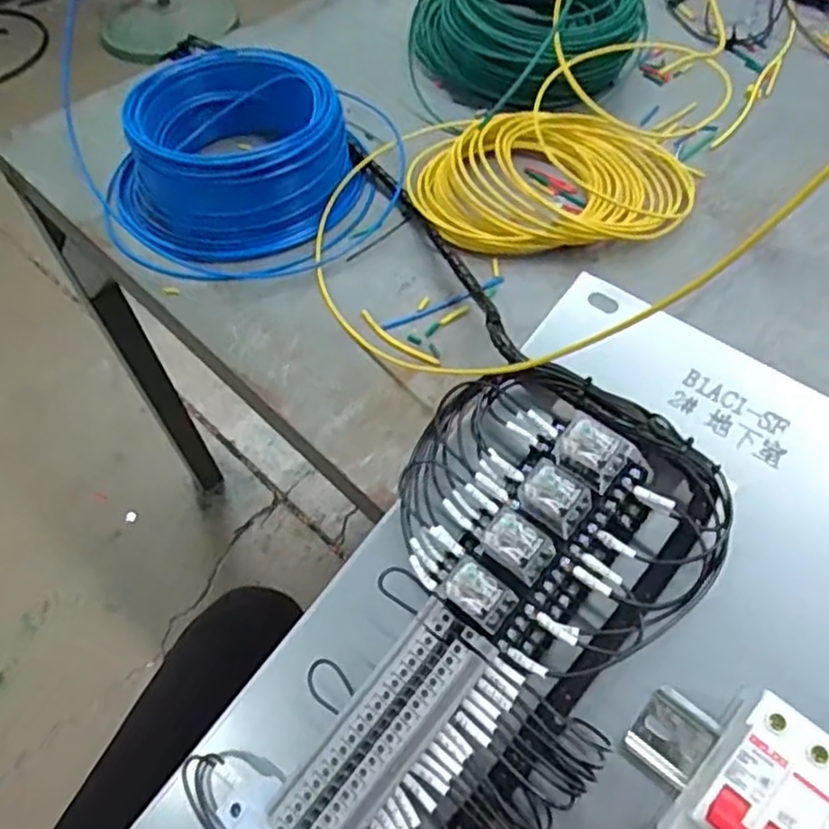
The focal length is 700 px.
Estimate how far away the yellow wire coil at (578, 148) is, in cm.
58.4
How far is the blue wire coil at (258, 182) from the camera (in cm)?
58.0
